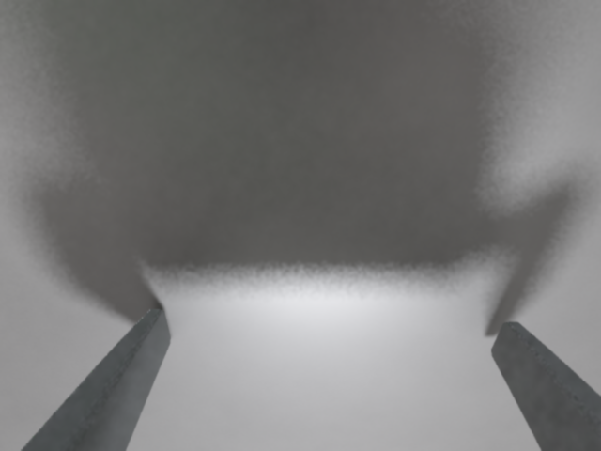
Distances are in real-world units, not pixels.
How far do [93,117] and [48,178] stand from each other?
19mm

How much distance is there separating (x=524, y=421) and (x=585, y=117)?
0.119 metres

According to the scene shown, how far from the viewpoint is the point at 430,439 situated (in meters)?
0.132

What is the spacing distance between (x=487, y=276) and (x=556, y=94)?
0.156ft

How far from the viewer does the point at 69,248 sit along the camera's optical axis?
83mm

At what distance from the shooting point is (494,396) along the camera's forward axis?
11.8 cm

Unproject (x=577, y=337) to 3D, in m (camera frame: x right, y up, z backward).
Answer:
(0.089, -0.036, -0.103)

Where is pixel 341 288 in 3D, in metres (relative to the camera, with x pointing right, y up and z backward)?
(0.012, -0.018, -0.091)

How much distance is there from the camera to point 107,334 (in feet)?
0.324

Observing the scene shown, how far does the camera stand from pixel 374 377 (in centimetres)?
11.1

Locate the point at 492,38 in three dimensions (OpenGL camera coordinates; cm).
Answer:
(3.6, 3.6, -6.1)

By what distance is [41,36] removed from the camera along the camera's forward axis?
0.060m

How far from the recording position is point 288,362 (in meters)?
0.107

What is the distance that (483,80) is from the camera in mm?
65

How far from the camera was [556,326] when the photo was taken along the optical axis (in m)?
0.101

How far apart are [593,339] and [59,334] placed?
16.8cm
